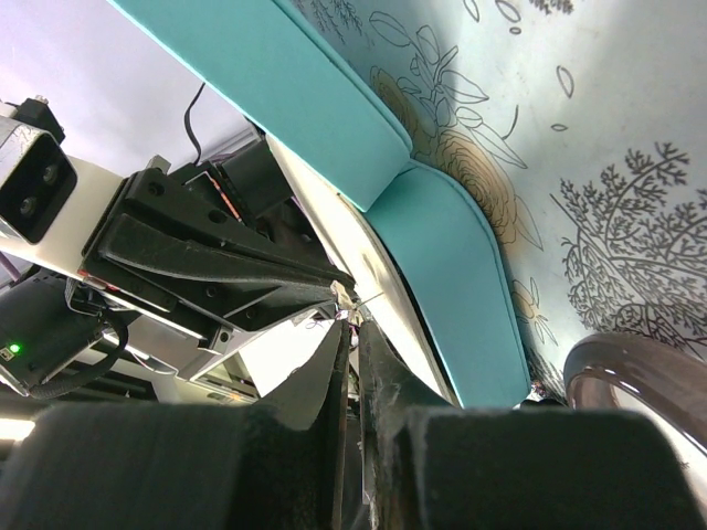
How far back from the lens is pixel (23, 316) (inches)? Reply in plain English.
The estimated depth of pixel (23, 316) from the camera is 9.7 inches.
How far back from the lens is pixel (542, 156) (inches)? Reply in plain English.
The estimated depth of pixel (542, 156) from the camera is 3.5 inches.
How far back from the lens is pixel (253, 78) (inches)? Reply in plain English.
The estimated depth of pixel (253, 78) from the camera is 3.5 inches.
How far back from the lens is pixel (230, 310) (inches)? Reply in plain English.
The estimated depth of pixel (230, 310) from the camera is 9.8 inches.
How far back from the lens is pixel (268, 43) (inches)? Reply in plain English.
The estimated depth of pixel (268, 43) from the camera is 3.5 inches.
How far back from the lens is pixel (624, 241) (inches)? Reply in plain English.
The estimated depth of pixel (624, 241) from the camera is 3.2 inches.
